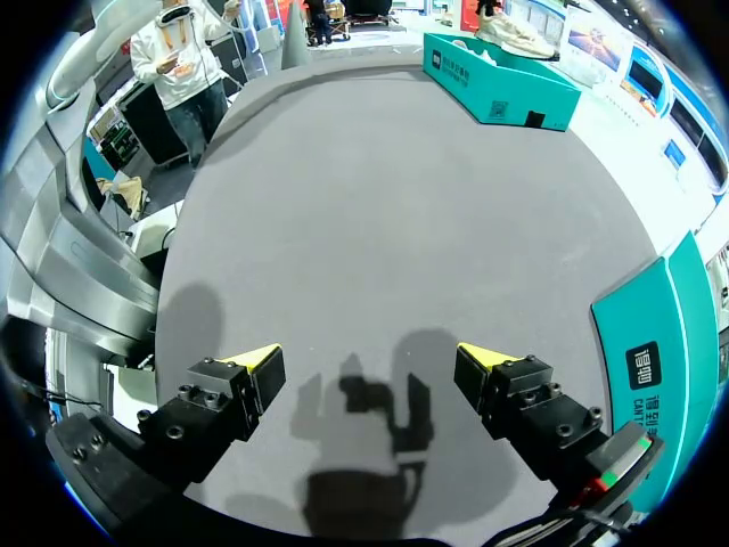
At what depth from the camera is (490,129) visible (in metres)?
0.40

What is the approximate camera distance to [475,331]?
0.755 ft

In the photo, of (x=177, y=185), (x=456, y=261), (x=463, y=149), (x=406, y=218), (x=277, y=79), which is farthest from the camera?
(x=177, y=185)

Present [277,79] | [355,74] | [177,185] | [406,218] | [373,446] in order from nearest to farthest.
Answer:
[373,446]
[406,218]
[355,74]
[277,79]
[177,185]

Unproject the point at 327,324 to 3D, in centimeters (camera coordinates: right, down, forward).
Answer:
(-4.4, 6.6, 24.6)

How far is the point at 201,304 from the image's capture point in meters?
0.26

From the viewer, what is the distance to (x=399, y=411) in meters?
0.20

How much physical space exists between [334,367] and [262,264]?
154 mm

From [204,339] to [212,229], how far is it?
0.565ft

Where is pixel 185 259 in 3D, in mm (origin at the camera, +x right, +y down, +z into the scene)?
(-289, -4, 299)

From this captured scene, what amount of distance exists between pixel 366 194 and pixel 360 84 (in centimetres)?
42.9

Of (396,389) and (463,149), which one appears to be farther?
(463,149)

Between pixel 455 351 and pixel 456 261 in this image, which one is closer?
pixel 455 351

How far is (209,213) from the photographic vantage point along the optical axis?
0.34 metres

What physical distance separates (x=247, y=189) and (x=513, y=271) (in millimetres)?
410

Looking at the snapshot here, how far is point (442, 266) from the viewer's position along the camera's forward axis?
0.27 meters

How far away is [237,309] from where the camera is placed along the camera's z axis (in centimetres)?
25.8

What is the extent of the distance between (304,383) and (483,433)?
0.19m

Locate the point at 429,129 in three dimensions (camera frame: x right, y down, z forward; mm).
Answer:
(113, -248, 396)

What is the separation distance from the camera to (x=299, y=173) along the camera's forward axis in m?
0.36

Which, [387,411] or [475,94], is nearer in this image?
[387,411]

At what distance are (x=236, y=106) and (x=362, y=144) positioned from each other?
519 mm

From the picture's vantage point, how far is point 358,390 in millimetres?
212
